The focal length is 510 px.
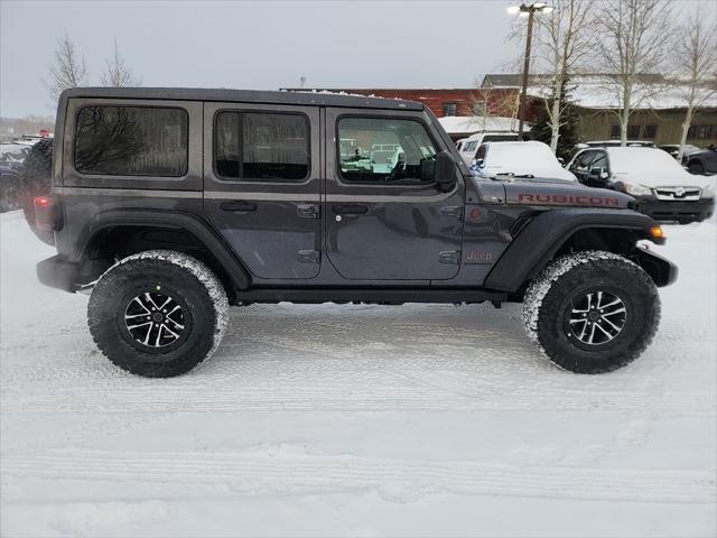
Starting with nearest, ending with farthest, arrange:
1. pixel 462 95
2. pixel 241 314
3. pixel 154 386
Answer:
1. pixel 154 386
2. pixel 241 314
3. pixel 462 95

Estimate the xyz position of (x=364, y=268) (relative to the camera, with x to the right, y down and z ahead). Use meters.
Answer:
(0.04, 0.00, 3.50)

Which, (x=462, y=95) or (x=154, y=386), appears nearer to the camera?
(x=154, y=386)

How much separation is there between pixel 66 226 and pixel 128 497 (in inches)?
74.4

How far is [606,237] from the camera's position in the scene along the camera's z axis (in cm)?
378

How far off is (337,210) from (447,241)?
0.79 m

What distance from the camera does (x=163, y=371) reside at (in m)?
3.36

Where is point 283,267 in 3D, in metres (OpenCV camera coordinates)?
(-0.51, -0.01, 3.48)

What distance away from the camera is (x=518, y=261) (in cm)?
345

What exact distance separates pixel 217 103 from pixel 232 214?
2.38ft

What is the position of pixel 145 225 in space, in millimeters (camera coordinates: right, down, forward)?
(-1385, -280, 3295)

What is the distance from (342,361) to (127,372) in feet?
4.82

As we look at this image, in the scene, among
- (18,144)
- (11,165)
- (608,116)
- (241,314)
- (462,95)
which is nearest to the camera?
(241,314)

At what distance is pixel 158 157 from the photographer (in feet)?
10.9

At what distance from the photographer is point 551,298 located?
134 inches

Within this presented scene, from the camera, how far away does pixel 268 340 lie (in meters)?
4.06

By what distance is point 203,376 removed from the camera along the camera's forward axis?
3.44m

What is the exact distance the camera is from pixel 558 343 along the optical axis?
11.2 ft

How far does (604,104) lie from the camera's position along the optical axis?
2928cm

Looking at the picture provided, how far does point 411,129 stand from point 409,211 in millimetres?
565

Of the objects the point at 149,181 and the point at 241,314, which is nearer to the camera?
the point at 149,181

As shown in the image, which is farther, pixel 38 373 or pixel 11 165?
pixel 11 165

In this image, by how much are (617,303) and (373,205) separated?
177 cm
